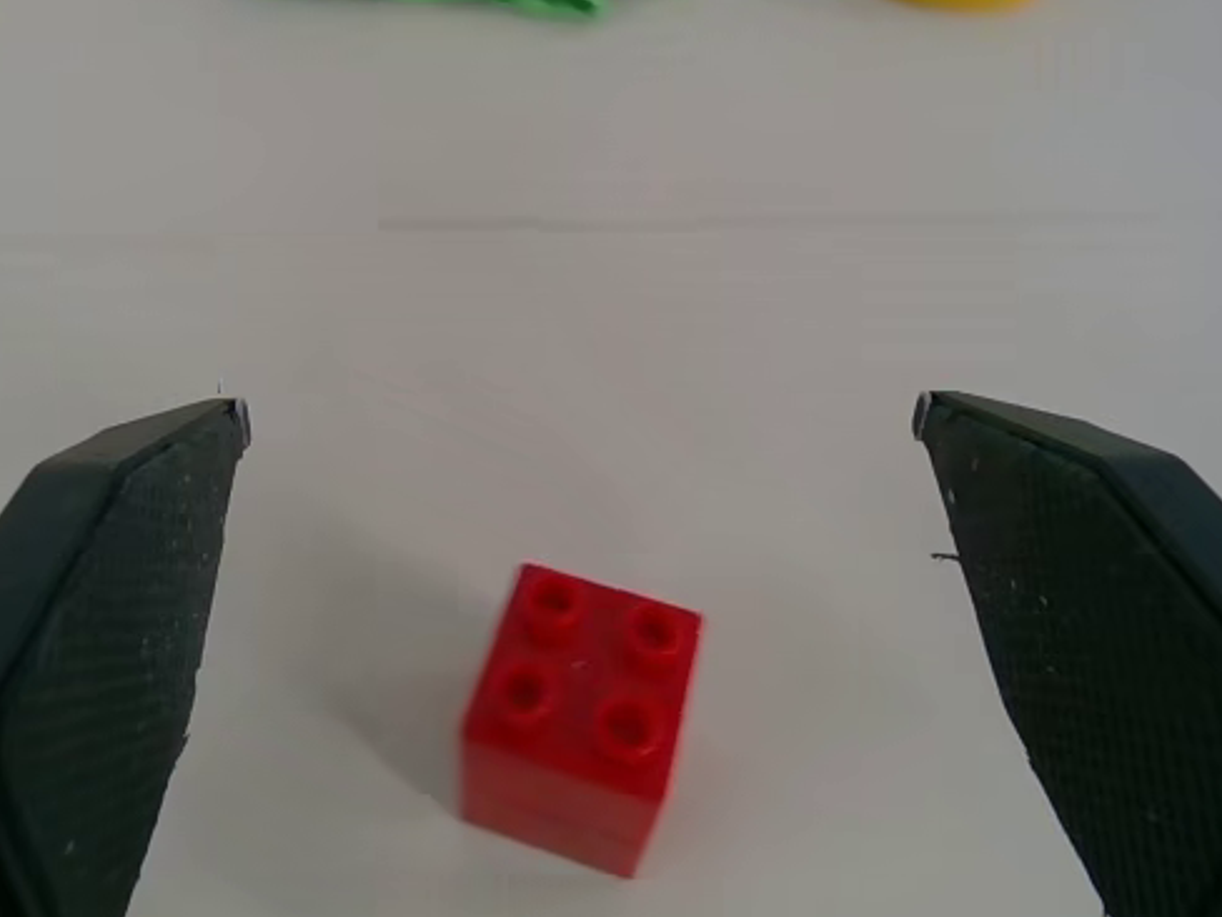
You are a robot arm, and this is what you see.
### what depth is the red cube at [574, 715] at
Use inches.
Somewhere near 6.0 inches.

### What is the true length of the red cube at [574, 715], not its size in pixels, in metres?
I'd guess 0.046 metres.

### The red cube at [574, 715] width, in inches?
Best guess: 1.2 inches.

